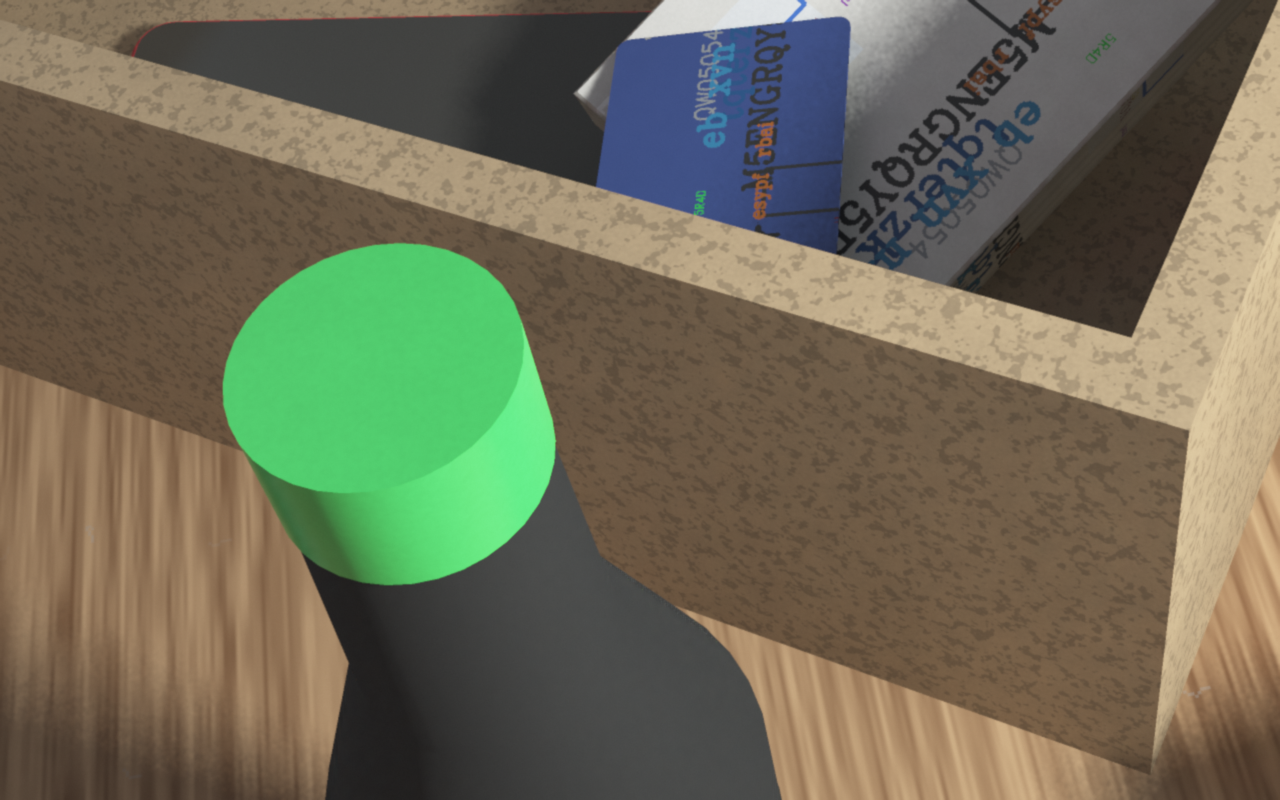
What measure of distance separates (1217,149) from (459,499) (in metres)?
0.191

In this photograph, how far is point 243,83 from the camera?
0.549 meters

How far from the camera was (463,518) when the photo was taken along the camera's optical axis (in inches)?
8.09

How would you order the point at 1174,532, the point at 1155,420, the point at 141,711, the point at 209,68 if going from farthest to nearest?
the point at 209,68 > the point at 141,711 > the point at 1174,532 > the point at 1155,420

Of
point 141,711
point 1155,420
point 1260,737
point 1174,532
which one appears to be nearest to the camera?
point 1155,420

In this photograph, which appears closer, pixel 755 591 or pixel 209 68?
pixel 755 591

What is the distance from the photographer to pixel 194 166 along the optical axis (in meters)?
0.394

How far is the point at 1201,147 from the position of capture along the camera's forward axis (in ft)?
1.643

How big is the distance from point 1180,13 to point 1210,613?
12.9 cm

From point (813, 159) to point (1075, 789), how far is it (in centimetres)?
14.1

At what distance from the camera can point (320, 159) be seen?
0.378m

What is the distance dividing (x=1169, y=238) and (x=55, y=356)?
0.261 meters

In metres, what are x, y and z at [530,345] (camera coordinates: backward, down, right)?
(-0.391, -0.010, -0.020)

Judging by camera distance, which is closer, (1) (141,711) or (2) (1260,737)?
(2) (1260,737)

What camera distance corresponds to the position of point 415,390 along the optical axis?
20.4 centimetres

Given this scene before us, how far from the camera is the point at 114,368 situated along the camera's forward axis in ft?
1.605

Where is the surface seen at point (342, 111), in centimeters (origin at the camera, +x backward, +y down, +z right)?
(-53.8, -7.3, -7.5)

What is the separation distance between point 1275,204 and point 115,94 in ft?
0.684

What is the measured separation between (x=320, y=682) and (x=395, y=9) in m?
0.200

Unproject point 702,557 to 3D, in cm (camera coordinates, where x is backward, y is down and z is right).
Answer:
(-42.9, 3.2, 1.3)

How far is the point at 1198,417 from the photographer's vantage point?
324mm

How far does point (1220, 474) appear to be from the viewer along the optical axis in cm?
37.4

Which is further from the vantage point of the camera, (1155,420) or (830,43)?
(830,43)
